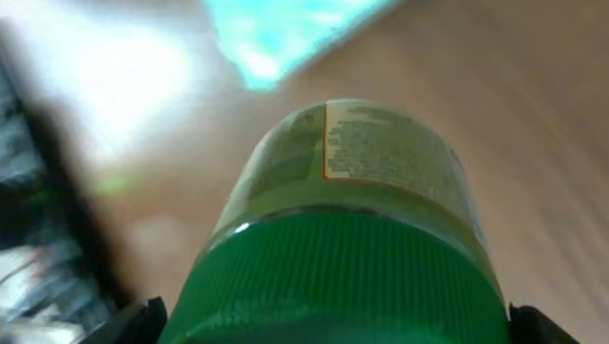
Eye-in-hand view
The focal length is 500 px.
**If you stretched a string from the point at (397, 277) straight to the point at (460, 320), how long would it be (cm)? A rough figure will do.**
1 cm

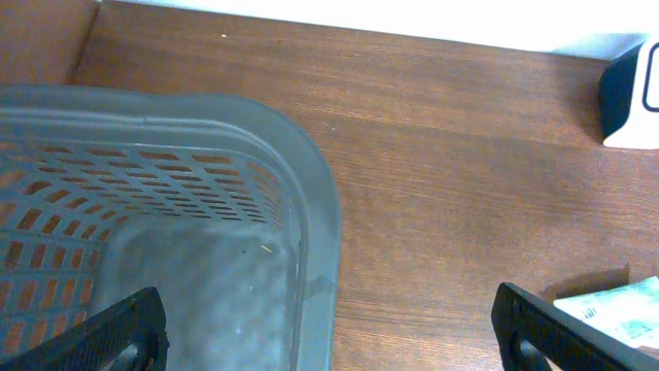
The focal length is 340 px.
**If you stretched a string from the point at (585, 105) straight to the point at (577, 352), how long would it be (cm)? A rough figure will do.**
56 cm

